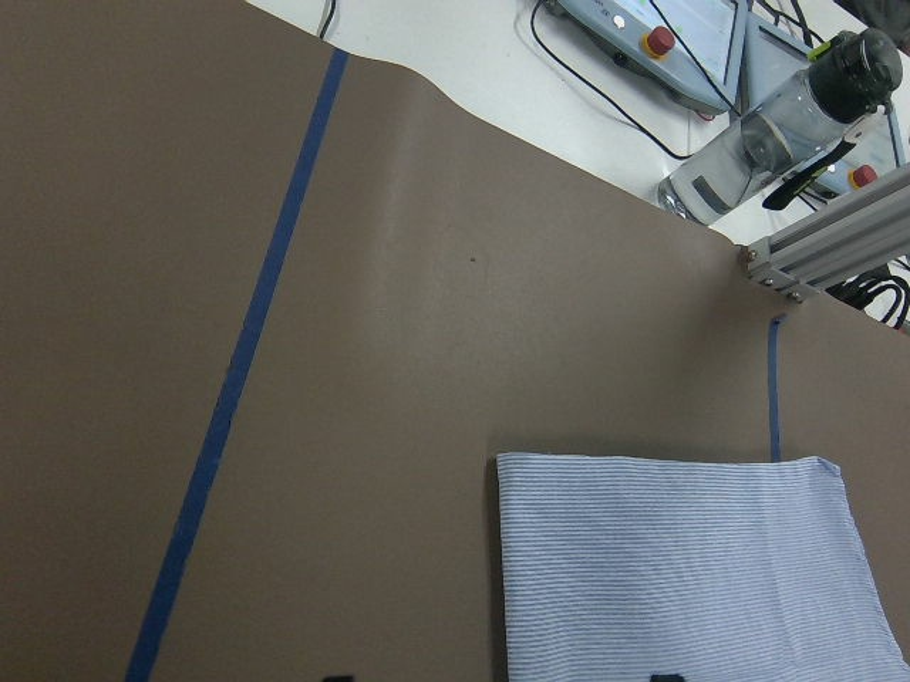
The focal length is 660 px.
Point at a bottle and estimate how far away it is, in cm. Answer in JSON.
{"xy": [855, 74], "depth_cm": 52.6}
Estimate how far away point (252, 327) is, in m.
0.355
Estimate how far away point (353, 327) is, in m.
0.383
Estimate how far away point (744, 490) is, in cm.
47.6
